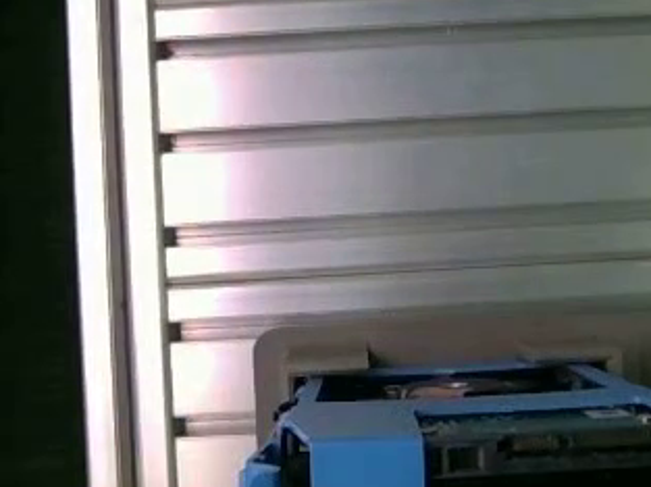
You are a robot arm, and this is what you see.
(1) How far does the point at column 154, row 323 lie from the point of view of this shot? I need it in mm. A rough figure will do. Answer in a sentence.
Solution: The depth is 350 mm.
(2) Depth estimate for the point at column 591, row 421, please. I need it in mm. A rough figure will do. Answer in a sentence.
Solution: It's 203 mm away.
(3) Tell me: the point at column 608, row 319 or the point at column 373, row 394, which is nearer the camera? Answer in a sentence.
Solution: The point at column 373, row 394 is closer to the camera.
